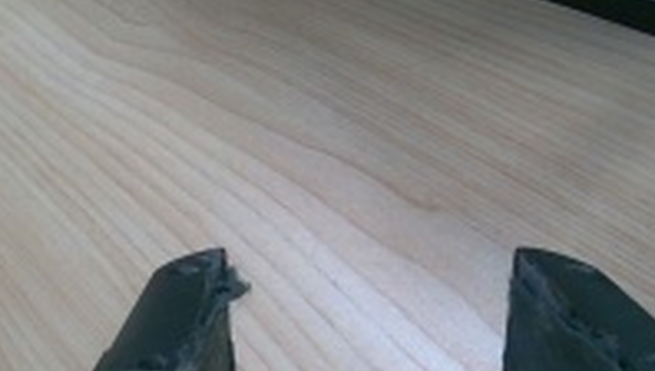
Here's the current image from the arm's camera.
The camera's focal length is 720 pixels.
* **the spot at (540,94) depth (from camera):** 21 centimetres
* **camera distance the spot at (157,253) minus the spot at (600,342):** 15 centimetres
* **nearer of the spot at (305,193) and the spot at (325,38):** The spot at (305,193)
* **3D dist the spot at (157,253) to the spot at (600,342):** 17 centimetres
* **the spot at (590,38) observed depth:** 22 centimetres
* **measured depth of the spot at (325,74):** 25 centimetres
